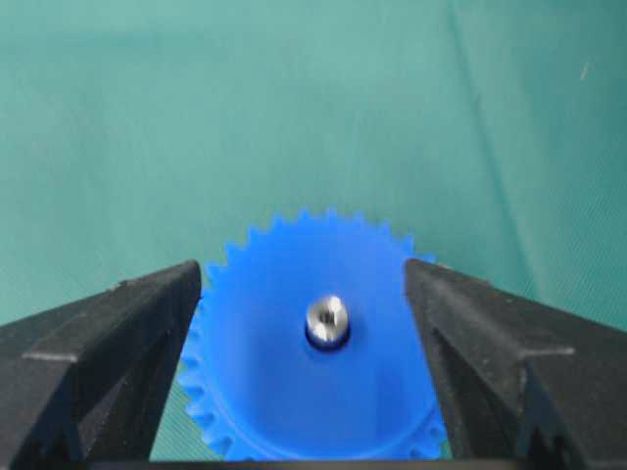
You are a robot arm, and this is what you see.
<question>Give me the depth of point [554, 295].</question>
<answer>18.6 centimetres.</answer>
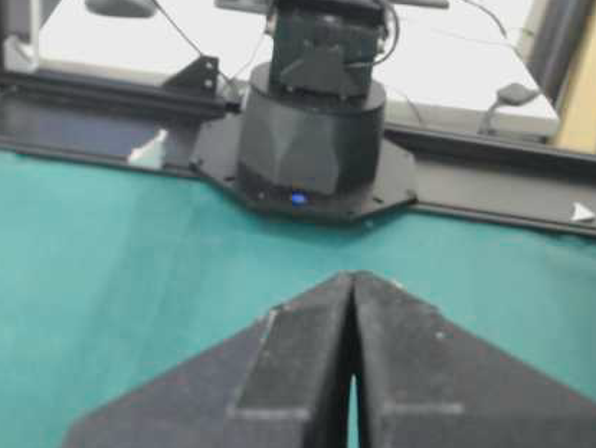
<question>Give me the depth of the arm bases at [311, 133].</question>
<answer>62.3 centimetres.</answer>
